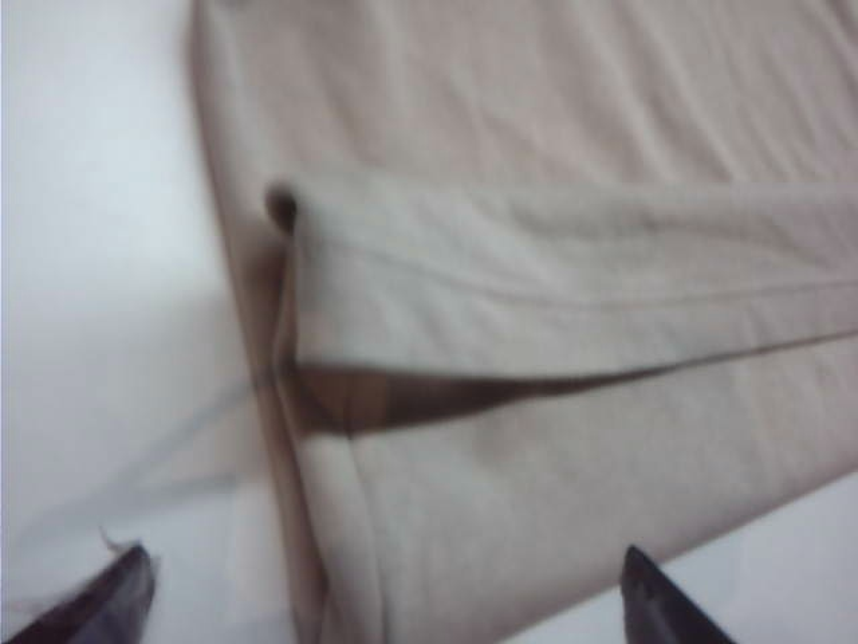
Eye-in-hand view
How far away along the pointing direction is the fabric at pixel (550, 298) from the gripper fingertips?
90 millimeters

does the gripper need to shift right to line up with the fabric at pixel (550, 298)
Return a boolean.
true

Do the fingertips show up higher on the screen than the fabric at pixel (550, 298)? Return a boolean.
false

